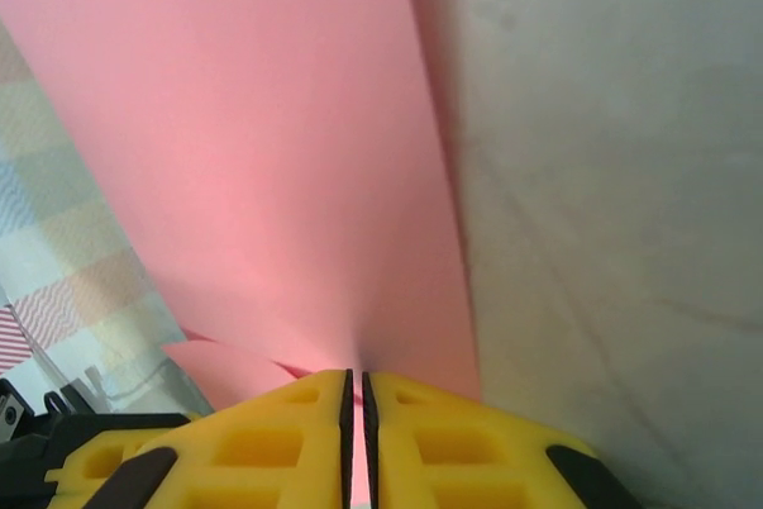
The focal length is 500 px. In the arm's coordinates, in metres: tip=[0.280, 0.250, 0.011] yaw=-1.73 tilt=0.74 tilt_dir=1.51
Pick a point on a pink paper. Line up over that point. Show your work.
Pink paper: pixel (222, 50)
Where the gripper would land: (366, 388)
Error right in the picture ≈ -0.026 m
Error up in the picture ≈ 0.061 m
Picture right, in the arm's axes = (cos(yaw), sin(yaw)) = (cos(-1.73), sin(-1.73)) = (-0.159, -0.987)
Picture up, in the arm's axes = (-sin(yaw), cos(yaw)) = (0.987, -0.159)
Move = error right * picture right + error up * picture up = -0.026 * (-0.159, -0.987) + 0.061 * (0.987, -0.159) = (0.064, 0.016) m
Goal = tip + move = (0.280, 0.250) + (0.064, 0.016) = (0.344, 0.266) m
Distance to move = sqrt(0.064^2 + 0.016^2) = 0.066 m
Lined up before the move (within 0.02 m)? 0.066 >= 0.02, so no
